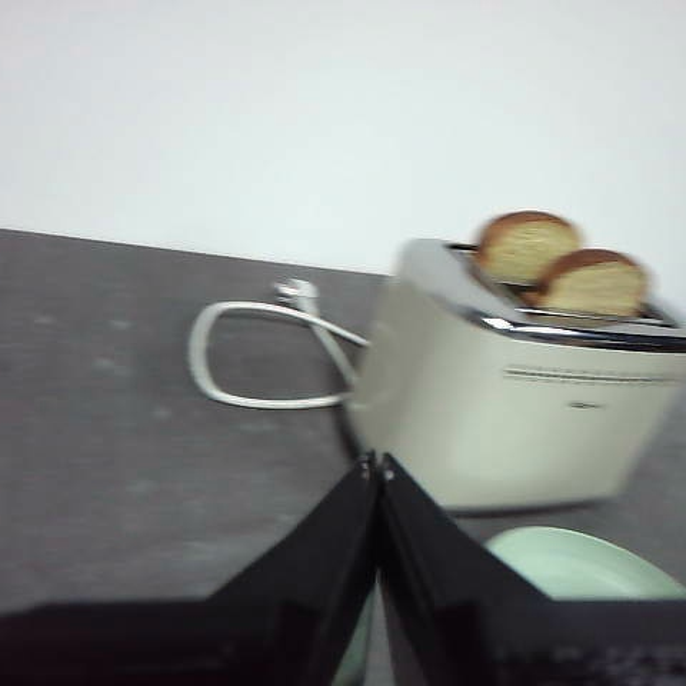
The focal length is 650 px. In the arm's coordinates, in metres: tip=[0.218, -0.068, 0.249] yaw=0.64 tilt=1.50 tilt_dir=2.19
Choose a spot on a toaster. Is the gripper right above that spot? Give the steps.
Toaster: pixel (523, 408)
Spot straight below the gripper: below the image
Gap right in the image ≈ 0.139 m
Gap up in the image ≈ 0.284 m
Image right, in the arm's axes = (cos(yaw), sin(yaw)) = (cos(0.64), sin(0.64)) = (0.802, 0.597)
Image up, in the arm's axes = (-sin(yaw), cos(yaw)) = (-0.597, 0.802)
Move = gap right × image right + gap up × image up = 0.139 × (0.802, 0.597) + 0.284 × (-0.597, 0.802) = (-0.058, 0.311) m
Goal = tip + move = (0.218, -0.068) + (-0.058, 0.311) = (0.160, 0.243) m
Length of the move = √((-0.058)² + 0.311²) = 0.316 m
Lined up (within 0.02 m)? 0.316 ≥ 0.02, so no
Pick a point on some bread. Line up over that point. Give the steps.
Bread: pixel (595, 280)
Spot straight below the gripper: below the image
Gap right in the image ≈ 0.166 m
Gap up in the image ≈ 0.324 m
Image right, in the arm's axes = (cos(yaw), sin(yaw)) = (cos(0.64), sin(0.64)) = (0.802, 0.597)
Image up, in the arm's axes = (-sin(yaw), cos(yaw)) = (-0.597, 0.802)
Move = gap right × image right + gap up × image up = 0.166 × (0.802, 0.597) + 0.324 × (-0.597, 0.802) = (-0.060, 0.359) m
Goal = tip + move = (0.218, -0.068) + (-0.060, 0.359) = (0.158, 0.291) m
Length of the move = √((-0.060)² + 0.359²) = 0.364 m
Lined up before moving (within 0.02 m)? 0.364 ≥ 0.02, so no
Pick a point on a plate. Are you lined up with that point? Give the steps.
Plate: pixel (580, 562)
Spot straight below the gripper: below the image
Gap right in the image ≈ 0.222 m
Gap up in the image ≈ 0.267 m
Image right, in the arm's axes = (cos(yaw), sin(yaw)) = (cos(0.64), sin(0.64)) = (0.802, 0.597)
Image up, in the arm's axes = (-sin(yaw), cos(yaw)) = (-0.597, 0.802)
Move = gap right × image right + gap up × image up = 0.222 × (0.802, 0.597) + 0.267 × (-0.597, 0.802) = (0.019, 0.347) m
Goal = tip + move = (0.218, -0.068) + (0.019, 0.347) = (0.237, 0.279) m
Length of the move = √(0.019² + 0.347²) = 0.348 m
Lined up (within 0.02 m)? 0.348 ≥ 0.02, so no
